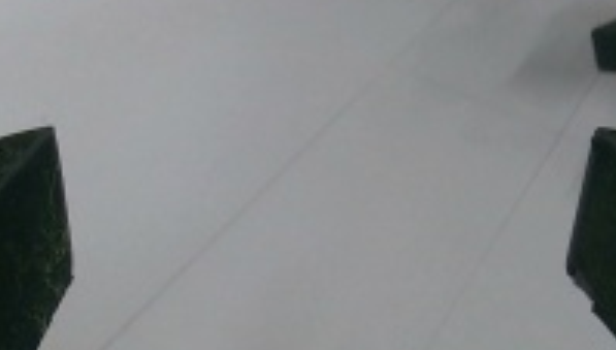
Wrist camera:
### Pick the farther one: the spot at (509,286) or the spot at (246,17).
spot at (246,17)

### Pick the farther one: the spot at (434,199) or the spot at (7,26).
spot at (7,26)

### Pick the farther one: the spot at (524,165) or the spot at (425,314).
spot at (524,165)

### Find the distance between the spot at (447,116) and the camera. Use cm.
33.2

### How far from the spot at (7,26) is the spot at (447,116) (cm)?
24.0

